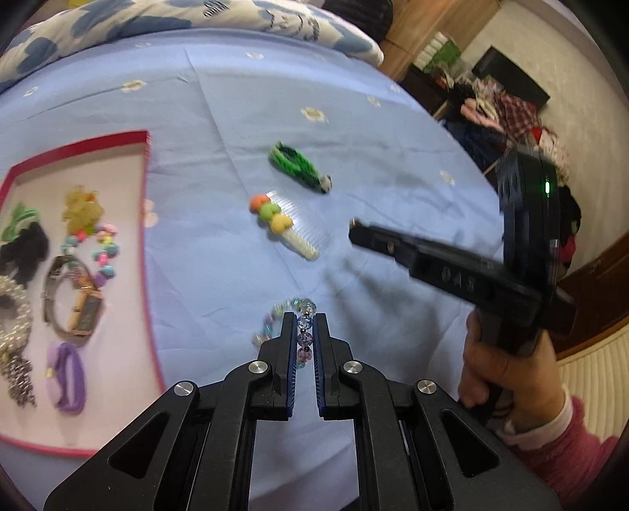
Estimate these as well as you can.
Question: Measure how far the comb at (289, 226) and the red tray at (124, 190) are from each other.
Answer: 16.8 cm.

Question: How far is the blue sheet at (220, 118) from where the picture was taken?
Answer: 27.9 cm.

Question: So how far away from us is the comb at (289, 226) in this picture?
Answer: 21.7 cm.

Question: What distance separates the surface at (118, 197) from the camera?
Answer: 17.6 cm.

